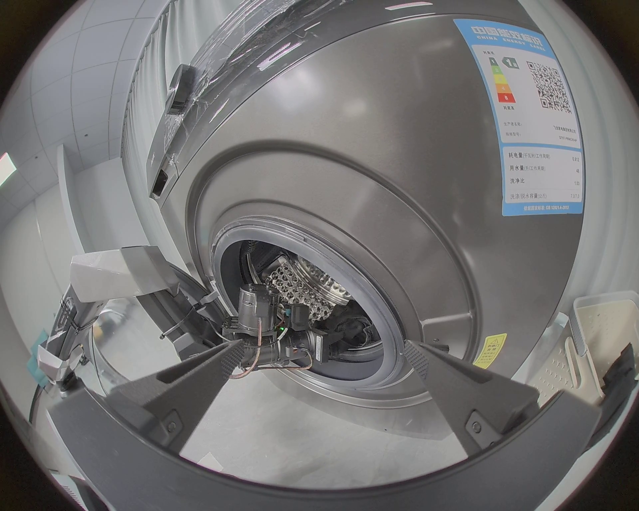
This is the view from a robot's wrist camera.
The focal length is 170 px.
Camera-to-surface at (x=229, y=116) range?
10.8 centimetres.
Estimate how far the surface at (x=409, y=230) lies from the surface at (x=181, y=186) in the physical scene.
28.4 centimetres.
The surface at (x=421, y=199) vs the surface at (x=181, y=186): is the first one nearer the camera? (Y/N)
Y.
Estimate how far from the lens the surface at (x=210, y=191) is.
18.1 centimetres.
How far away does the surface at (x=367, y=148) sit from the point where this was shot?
8.6 centimetres.
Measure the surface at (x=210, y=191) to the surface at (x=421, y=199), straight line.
21.7 centimetres.
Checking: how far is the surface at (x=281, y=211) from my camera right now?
14.8 centimetres.
